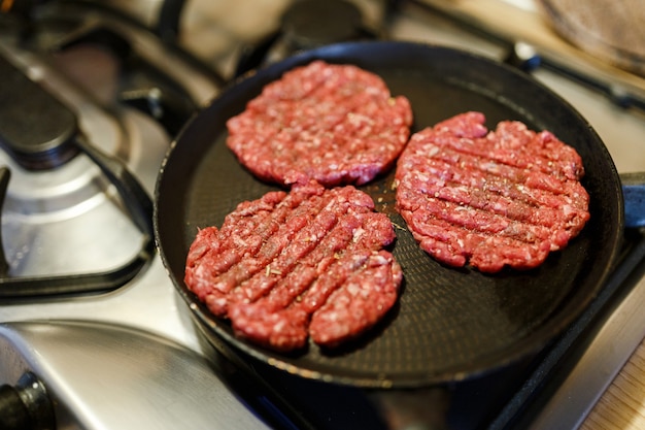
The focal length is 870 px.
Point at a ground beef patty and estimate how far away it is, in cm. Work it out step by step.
Position in the image: (298, 266)
Edge pixels: (184, 278), (393, 260)
Size in pixels = √((393 − 184)² + (278 − 260)²) = 210 px
Physical size ≈ 11.4 cm
Distance from the camera = focal length × physical size ÷ size in pixels = 870 × 11.4 ÷ 210 = 47.2 cm
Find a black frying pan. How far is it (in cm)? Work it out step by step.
Position in the image: (431, 290)
Edge pixels: (159, 183), (608, 261)
Size in pixels = √((608 − 159)² + (261 − 183)²) = 456 px
Physical size ≈ 25.2 cm
Distance from the camera = focal length × physical size ÷ size in pixels = 870 × 25.2 ÷ 456 = 48.1 cm
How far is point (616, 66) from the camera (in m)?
0.615
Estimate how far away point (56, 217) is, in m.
0.567
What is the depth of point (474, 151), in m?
0.526
